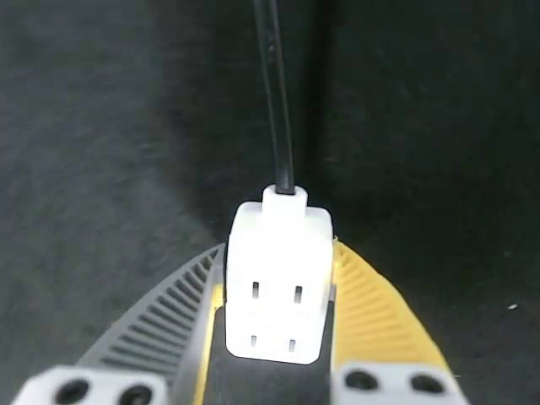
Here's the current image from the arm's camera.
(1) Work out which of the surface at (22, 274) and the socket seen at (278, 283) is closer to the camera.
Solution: Looks like the socket seen at (278, 283).
